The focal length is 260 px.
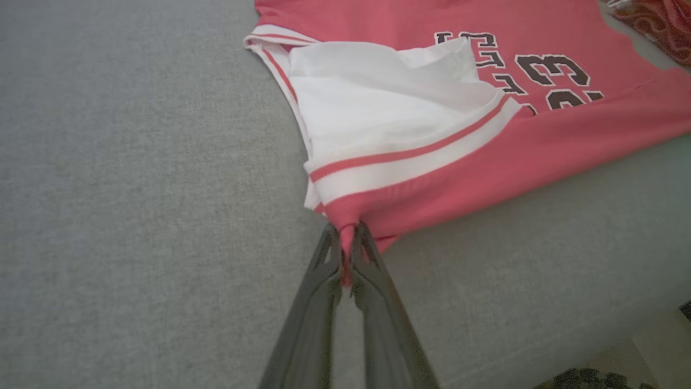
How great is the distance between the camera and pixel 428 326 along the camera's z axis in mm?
130

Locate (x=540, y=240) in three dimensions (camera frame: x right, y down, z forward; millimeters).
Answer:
(121, 21, 160)

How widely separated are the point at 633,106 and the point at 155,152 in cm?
34.9

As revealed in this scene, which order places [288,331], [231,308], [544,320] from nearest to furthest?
[288,331] < [231,308] < [544,320]

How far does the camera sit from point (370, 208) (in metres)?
0.10

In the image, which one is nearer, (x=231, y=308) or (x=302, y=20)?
(x=231, y=308)

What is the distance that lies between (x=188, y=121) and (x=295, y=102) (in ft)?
0.20

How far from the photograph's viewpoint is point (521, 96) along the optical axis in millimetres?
199

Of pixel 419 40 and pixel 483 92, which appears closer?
pixel 483 92

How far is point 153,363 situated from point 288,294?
0.197 ft

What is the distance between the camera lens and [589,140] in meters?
0.18

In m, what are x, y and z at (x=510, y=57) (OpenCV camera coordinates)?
(0.145, -0.130, 0.225)

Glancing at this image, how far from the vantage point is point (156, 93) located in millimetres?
154

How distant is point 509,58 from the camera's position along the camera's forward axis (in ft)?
0.74

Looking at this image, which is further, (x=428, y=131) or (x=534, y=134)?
(x=534, y=134)

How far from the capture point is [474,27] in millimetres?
238

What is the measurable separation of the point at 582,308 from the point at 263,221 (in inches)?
7.58

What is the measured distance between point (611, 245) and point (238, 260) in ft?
0.78

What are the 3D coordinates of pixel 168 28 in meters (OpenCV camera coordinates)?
(-0.128, -0.128, 0.184)

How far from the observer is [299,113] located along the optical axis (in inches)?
6.29

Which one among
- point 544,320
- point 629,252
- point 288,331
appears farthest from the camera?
point 629,252

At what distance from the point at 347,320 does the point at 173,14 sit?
0.25 meters

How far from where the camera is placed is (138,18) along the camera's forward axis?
188 mm
